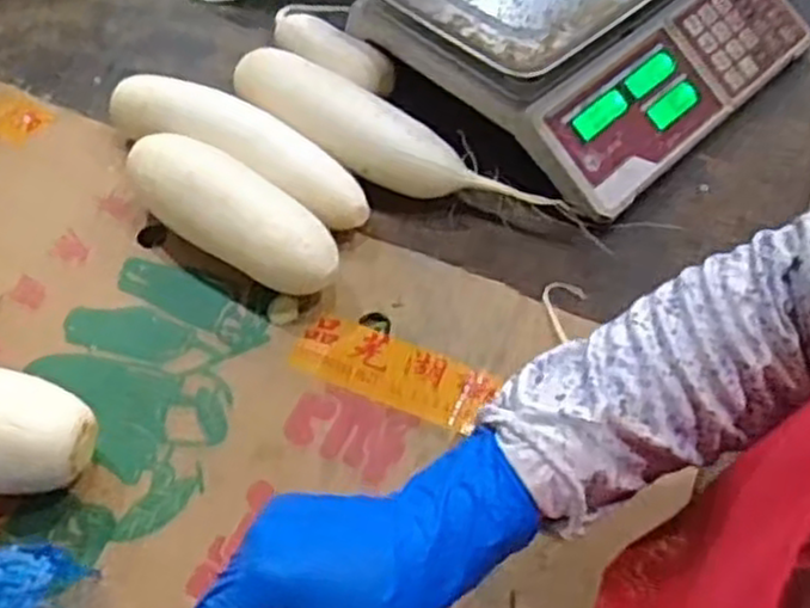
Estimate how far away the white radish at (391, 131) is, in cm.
72.4
